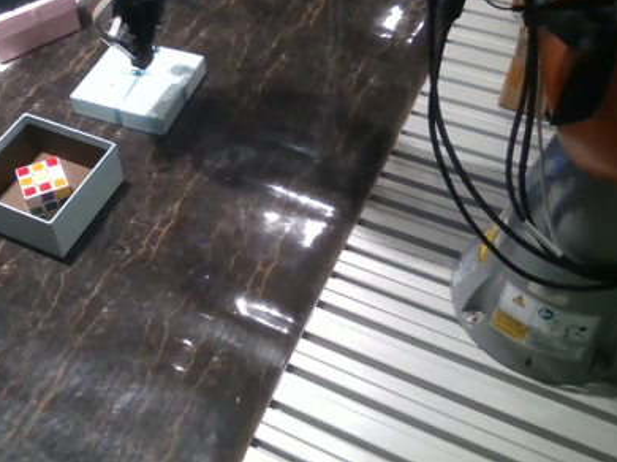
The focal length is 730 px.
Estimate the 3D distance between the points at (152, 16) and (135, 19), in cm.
3.6
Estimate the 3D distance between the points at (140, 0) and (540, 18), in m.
0.511
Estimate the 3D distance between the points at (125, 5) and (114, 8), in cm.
1.6
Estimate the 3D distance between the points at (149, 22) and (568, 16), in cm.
56.2
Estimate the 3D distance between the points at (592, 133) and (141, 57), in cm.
60.1
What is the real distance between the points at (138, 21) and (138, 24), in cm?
0.7
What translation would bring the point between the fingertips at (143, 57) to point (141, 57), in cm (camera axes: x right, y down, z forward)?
0.1, 0.4, -2.3
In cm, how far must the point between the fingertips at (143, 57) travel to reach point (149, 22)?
6.1
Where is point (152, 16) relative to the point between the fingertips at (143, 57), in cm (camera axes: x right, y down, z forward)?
1.9, -4.3, -5.7
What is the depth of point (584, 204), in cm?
54.6
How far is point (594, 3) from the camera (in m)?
0.479
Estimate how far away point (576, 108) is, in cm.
50.3
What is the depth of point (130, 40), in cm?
89.8
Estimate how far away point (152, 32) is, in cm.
94.8
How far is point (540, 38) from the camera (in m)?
0.514
